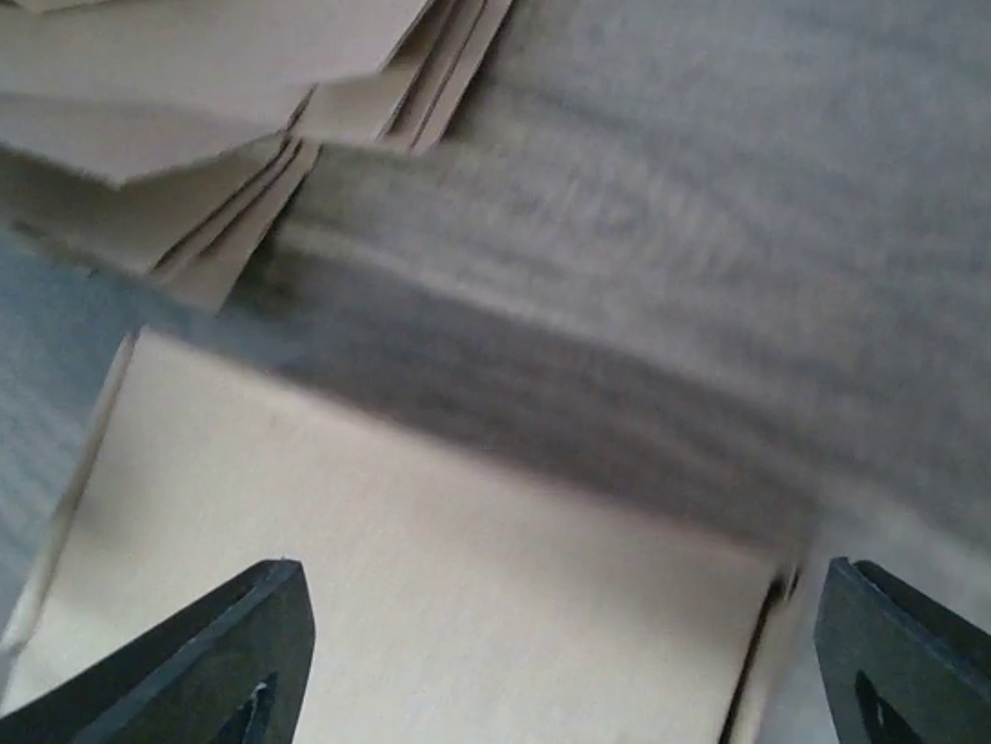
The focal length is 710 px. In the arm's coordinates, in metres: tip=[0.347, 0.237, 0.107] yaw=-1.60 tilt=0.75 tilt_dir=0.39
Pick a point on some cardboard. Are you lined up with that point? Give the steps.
Cardboard: at (522, 630)
Spot straight below the gripper: (640, 581)
Offset right in the picture ≈ -0.024 m
Offset up in the picture ≈ -0.010 m
Picture right, in the arm's axes = (cos(yaw), sin(yaw)) = (cos(-1.60), sin(-1.60)) = (-0.029, -1.000)
Picture up, in the arm's axes = (-sin(yaw), cos(yaw)) = (1.000, -0.029)
Move = offset right × picture right + offset up × picture up = -0.024 × (-0.029, -1.000) + (-0.010) × (1.000, -0.029) = (-0.009, 0.024) m
New position = tip + move = (0.347, 0.237) + (-0.009, 0.024) = (0.338, 0.261) m
Length of the move = √((-0.009)² + 0.024²) = 0.026 m
Lined up (within 0.02 m)? 0.026 ≥ 0.02, so no
